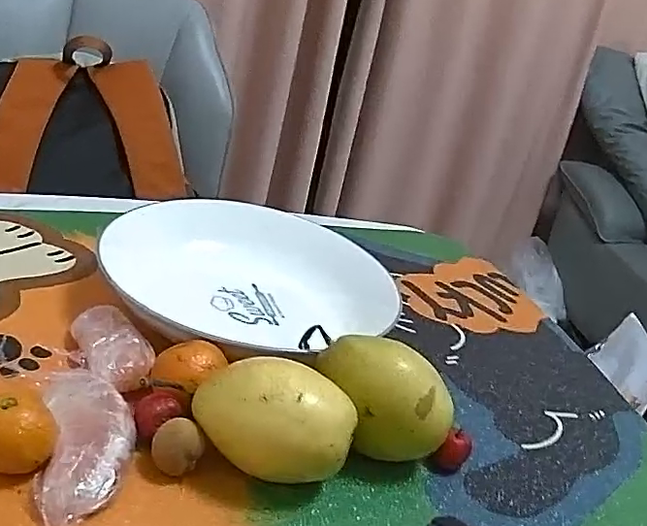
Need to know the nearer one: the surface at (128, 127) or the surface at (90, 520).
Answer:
The surface at (90, 520).
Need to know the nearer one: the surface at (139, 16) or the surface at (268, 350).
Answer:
The surface at (268, 350).
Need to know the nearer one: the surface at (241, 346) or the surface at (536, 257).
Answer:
The surface at (241, 346).
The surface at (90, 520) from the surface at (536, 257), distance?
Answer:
About 207.4 cm.
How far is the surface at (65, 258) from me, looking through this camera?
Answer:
About 50.7 cm.
